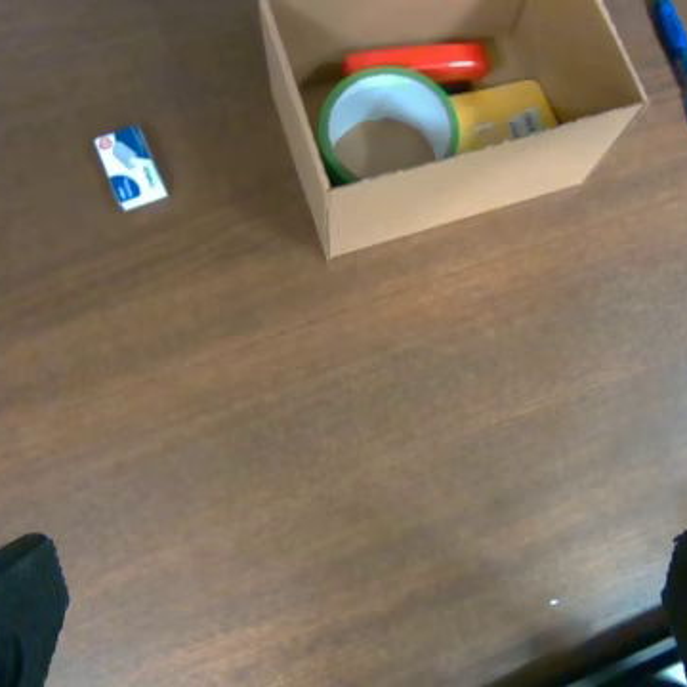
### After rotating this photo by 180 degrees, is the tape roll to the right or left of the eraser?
left

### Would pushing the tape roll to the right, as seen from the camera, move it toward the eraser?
no

